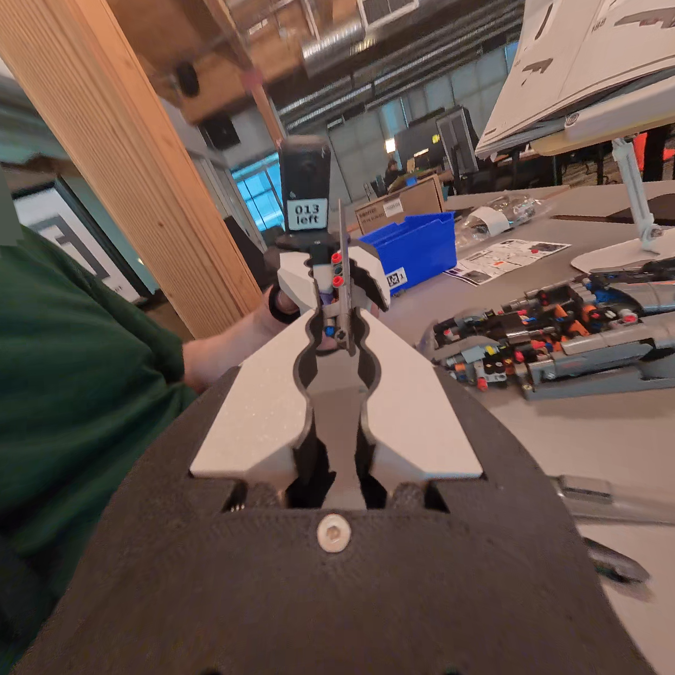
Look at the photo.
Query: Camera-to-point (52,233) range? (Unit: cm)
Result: 61.4
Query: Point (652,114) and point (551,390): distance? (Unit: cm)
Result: 25.9
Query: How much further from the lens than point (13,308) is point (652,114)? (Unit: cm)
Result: 4.3
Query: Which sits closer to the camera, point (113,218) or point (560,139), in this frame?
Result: point (560,139)
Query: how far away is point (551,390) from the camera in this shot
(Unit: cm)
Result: 22.6
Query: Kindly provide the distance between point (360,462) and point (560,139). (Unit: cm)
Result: 41.9
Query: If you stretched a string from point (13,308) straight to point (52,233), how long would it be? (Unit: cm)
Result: 59.9
